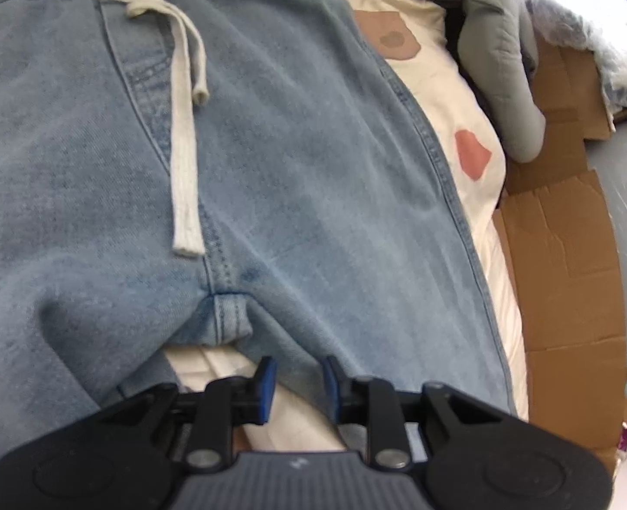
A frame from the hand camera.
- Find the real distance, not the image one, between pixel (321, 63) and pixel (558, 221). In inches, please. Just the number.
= 19.1
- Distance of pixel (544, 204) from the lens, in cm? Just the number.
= 45.4
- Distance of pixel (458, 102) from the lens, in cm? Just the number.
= 31.8
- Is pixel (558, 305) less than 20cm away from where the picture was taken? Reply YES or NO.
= NO.
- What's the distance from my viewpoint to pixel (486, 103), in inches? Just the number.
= 13.3
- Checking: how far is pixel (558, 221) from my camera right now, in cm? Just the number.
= 43.9
